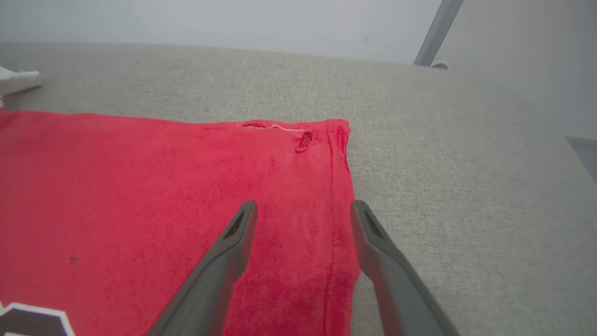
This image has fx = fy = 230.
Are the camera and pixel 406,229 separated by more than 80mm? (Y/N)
Y
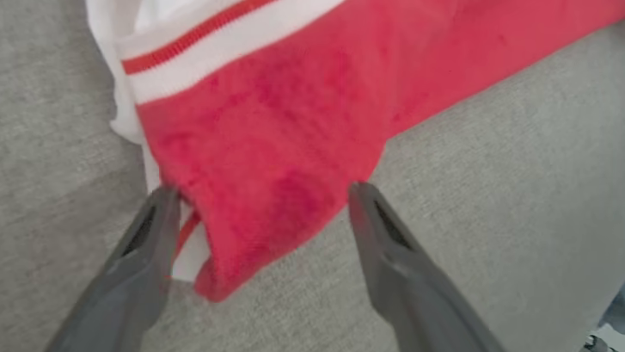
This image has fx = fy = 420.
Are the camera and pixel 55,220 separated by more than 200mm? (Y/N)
N
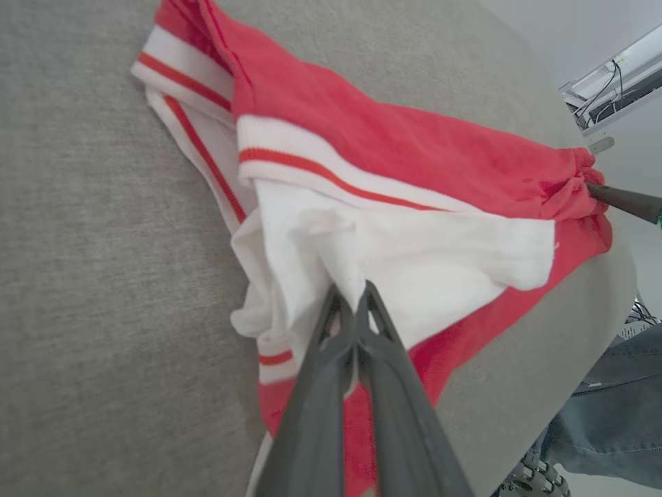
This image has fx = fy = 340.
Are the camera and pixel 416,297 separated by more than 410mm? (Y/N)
N
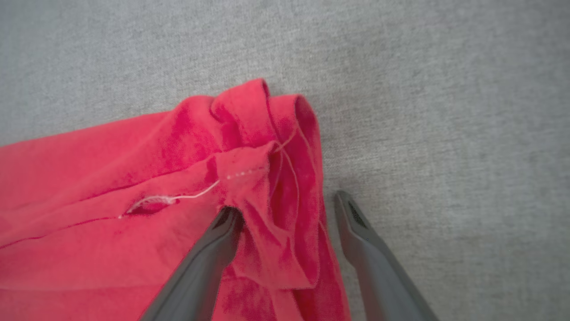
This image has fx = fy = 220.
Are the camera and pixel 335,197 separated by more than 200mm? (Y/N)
N
